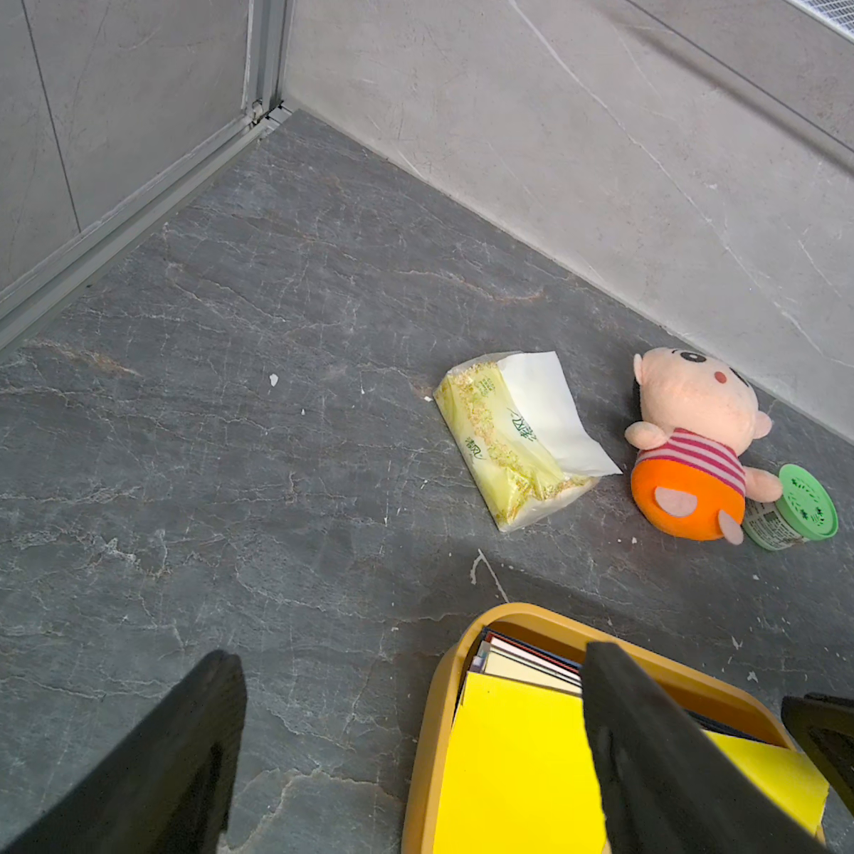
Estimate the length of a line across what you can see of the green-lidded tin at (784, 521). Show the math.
Physical size ≈ 7.9 cm
Opposite edges: (760, 545), (822, 487)
Size in the image = sqrt((822 - 760)^2 + (545 - 487)^2) = 85 px
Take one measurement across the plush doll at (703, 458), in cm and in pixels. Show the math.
Physical size ≈ 15.3 cm
Opposite edges: (697, 539), (712, 358)
Size in the image = sqrt((712 - 697)^2 + (539 - 358)^2) = 182 px
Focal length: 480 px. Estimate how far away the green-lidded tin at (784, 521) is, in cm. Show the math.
Depth = focal length * physical size / size in the image = 480 * 7.9 / 85 = 44.6 cm
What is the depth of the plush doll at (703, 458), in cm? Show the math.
Depth = focal length * physical size / size in the image = 480 * 15.3 / 182 = 40.4 cm
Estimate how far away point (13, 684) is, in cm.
24.1
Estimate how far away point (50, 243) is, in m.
0.406
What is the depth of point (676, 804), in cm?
6.4
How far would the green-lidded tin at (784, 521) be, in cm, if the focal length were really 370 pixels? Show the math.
Depth = focal length * physical size / size in the image = 370 * 7.9 / 85 = 34.4 cm
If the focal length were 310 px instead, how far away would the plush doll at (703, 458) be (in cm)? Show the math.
Depth = focal length * physical size / size in the image = 310 * 15.3 / 182 = 26.1 cm
